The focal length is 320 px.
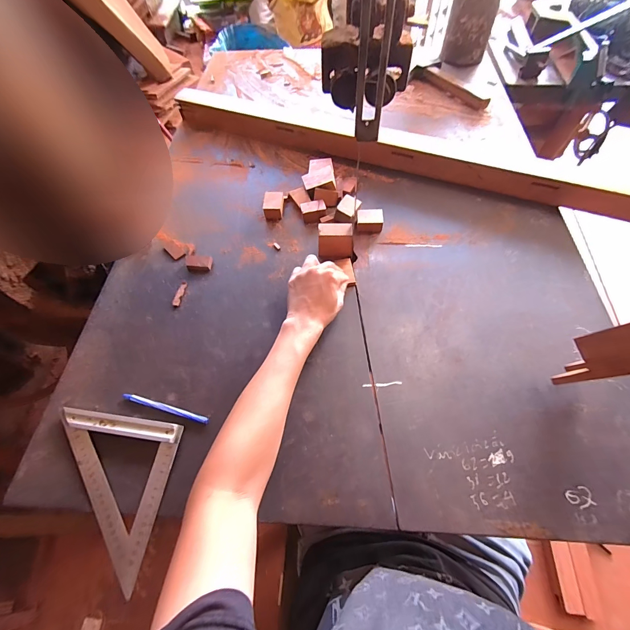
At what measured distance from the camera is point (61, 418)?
0.456 metres

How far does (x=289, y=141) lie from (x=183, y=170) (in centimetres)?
25.6

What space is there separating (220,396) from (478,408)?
1.224ft

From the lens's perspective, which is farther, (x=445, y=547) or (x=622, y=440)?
(x=445, y=547)

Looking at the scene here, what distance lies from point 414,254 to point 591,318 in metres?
0.294

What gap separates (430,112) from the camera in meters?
0.812

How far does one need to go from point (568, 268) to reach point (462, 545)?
1.631 feet

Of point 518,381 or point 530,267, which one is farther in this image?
point 530,267

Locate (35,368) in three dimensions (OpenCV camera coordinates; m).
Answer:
(-1.057, 0.204, 1.221)

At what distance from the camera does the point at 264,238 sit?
2.065 feet

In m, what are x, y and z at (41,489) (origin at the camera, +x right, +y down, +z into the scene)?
(-0.350, 0.223, 0.410)

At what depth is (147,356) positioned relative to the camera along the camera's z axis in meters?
0.512

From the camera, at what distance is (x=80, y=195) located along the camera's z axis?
0.835 meters

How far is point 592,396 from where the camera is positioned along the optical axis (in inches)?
17.63

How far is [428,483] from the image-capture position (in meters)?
0.401

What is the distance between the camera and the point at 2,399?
1.085 m

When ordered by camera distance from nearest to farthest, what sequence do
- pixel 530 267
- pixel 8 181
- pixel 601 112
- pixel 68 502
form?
1. pixel 68 502
2. pixel 530 267
3. pixel 8 181
4. pixel 601 112

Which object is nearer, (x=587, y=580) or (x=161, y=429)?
(x=161, y=429)

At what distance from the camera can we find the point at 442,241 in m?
0.604

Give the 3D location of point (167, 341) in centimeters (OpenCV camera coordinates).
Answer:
(-24.0, 4.4, 52.3)

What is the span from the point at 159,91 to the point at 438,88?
1.463 meters

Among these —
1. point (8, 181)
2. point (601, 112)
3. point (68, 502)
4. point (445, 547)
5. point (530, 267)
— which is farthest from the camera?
point (601, 112)

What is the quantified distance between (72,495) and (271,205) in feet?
1.816
